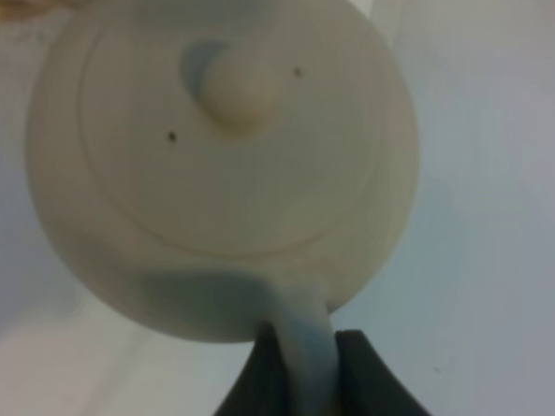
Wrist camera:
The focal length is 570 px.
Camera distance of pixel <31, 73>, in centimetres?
19.1
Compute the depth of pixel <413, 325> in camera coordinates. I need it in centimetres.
40.1
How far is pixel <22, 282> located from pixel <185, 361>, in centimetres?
14.2
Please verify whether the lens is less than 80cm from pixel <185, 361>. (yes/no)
yes
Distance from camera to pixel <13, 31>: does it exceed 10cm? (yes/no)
yes
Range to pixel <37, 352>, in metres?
0.230
